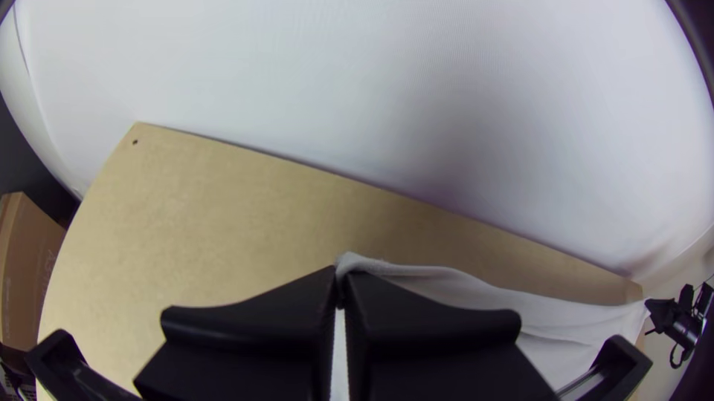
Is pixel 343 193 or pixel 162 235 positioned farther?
pixel 343 193

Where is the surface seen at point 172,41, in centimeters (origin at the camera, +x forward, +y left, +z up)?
(13.1, 12.5, 12.1)

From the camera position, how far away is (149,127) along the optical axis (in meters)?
0.209

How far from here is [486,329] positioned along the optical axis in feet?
0.121

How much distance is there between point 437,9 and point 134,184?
0.267 metres

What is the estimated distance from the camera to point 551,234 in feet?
0.821

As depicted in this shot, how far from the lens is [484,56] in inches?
4.55

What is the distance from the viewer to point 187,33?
127 mm

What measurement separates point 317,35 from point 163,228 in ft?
0.590

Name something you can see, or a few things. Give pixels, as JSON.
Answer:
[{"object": "shirt", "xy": [446, 281]}]

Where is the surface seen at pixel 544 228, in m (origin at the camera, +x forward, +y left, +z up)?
(0.244, -0.253, -0.031)

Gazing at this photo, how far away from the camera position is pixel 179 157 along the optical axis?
20.1 cm

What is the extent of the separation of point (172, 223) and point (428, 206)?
22.3 centimetres

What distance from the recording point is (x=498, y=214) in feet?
0.794

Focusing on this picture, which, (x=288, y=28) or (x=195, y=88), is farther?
(x=195, y=88)

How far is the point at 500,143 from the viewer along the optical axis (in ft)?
0.550

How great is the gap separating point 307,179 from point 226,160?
7.5 cm
